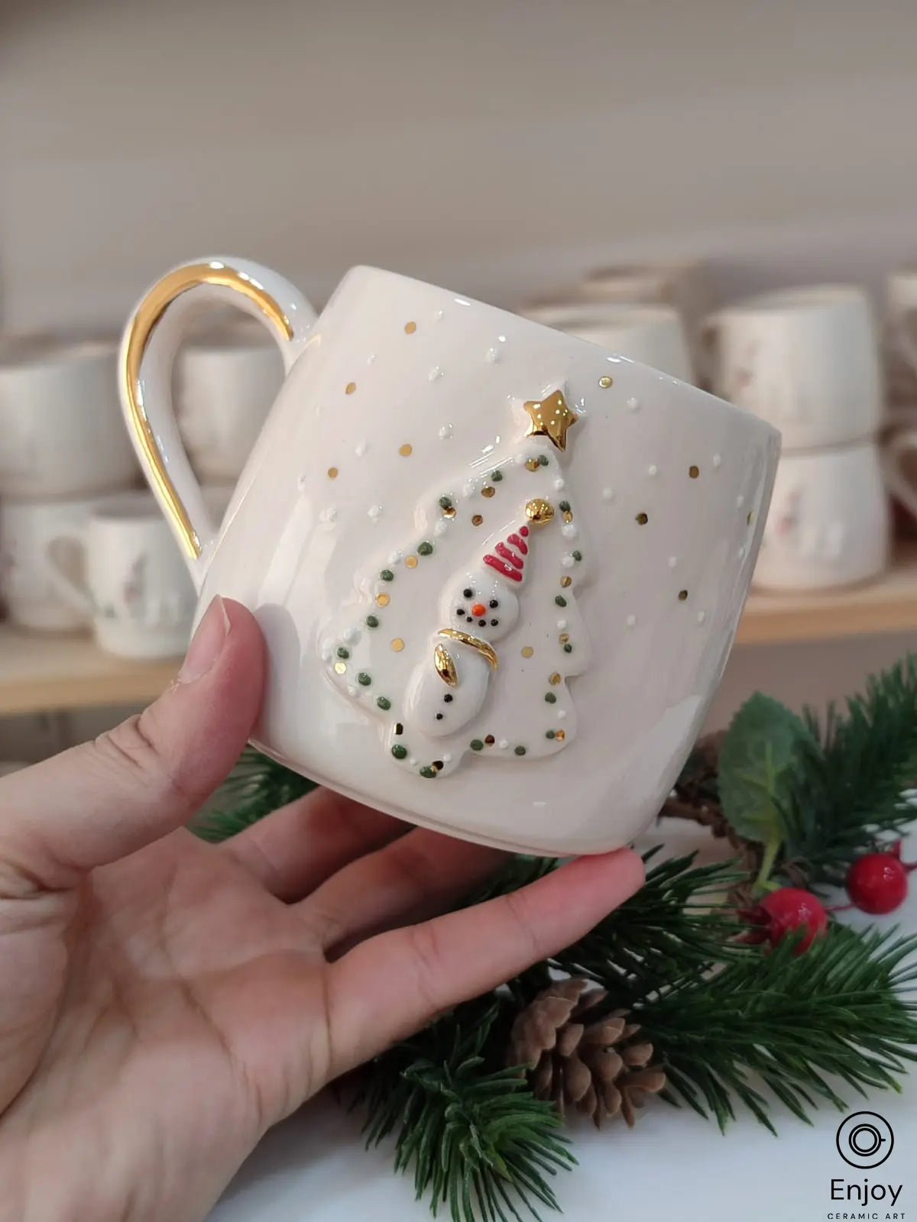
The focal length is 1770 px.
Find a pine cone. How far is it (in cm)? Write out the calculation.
Pixel: (584, 1054)
Edge pixels: (526, 1007), (645, 1101)
Apparent size = √((645 − 526)² + (1101 − 1007)²) = 152 px
Real size ≈ 3.3 cm
Distance from the camera = focal length × real size / apparent size = 1770 × 3.3 / 152 = 38.4 cm
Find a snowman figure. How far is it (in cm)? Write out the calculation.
Pixel: (471, 635)
Edge pixels: (425, 733), (539, 501)
Apparent size = √((539 − 425)² + (733 − 501)²) = 258 px
Real size ≈ 5.2 cm
Distance from the camera = focal length × real size / apparent size = 1770 × 5.2 / 258 = 35.7 cm
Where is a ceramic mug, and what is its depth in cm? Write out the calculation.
Pixel: (468, 551)
Edge pixels: (150, 292), (694, 737)
Apparent size = √((694 − 150)² + (737 − 292)²) = 703 px
Real size ≈ 14.3 cm
Distance from the camera = focal length × real size / apparent size = 1770 × 14.3 / 703 = 36.0 cm
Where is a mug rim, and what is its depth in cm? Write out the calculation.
Pixel: (552, 337)
Edge pixels: (354, 268), (779, 433)
Apparent size = √((779 − 354)² + (433 − 268)²) = 456 px
Real size ≈ 9.1 cm
Distance from the camera = focal length × real size / apparent size = 1770 × 9.1 / 456 = 35.3 cm
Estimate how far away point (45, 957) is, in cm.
38.1
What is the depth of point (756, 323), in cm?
53.5
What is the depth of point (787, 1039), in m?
0.384
